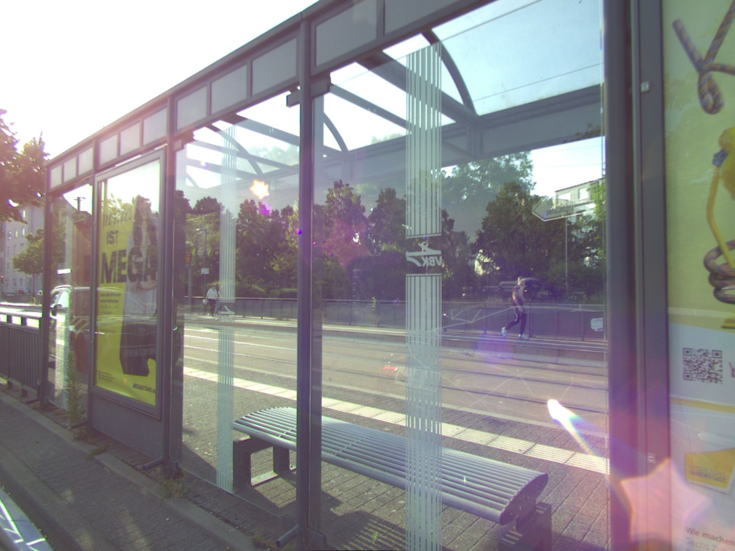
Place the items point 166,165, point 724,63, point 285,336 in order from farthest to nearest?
point 285,336, point 166,165, point 724,63

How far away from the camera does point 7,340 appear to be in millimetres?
5818

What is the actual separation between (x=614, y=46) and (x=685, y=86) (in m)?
0.21

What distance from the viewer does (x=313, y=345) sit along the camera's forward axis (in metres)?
13.2

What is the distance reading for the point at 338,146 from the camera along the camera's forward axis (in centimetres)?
216

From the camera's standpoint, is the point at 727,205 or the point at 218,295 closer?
the point at 727,205

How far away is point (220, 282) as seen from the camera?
2716 mm

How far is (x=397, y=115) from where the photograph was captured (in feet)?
5.63

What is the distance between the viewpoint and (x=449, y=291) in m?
28.8

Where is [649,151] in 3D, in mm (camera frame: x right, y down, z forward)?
(781, -334, 1278)

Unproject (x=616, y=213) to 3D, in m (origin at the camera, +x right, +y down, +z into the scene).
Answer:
(0.73, -0.18, 1.35)

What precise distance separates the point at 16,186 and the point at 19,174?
34 cm

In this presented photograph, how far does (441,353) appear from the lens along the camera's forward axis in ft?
38.2

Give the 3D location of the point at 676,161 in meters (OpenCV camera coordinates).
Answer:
(0.78, -0.28, 1.16)

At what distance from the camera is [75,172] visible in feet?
13.8

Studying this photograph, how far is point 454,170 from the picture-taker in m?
1.70

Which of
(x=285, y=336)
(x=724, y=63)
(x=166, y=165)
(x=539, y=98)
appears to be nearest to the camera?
(x=724, y=63)

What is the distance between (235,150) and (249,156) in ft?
0.42

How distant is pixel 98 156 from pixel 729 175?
14.0ft

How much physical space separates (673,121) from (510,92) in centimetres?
54

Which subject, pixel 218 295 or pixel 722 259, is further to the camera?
pixel 218 295

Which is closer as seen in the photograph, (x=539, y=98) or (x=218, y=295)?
(x=539, y=98)

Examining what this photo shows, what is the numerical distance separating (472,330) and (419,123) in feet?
44.2
